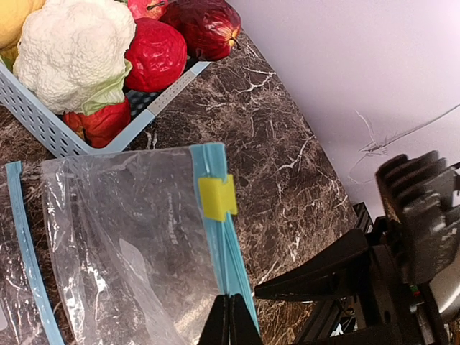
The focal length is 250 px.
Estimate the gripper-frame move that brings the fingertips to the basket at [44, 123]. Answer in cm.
It's 14.4cm to the left, 5.9cm up and 9.5cm forward in the gripper's frame.
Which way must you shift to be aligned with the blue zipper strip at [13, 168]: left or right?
The blue zipper strip at [13, 168]? left.
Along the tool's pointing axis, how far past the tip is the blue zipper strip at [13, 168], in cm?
Still 9.6cm.
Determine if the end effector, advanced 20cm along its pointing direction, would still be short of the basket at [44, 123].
no
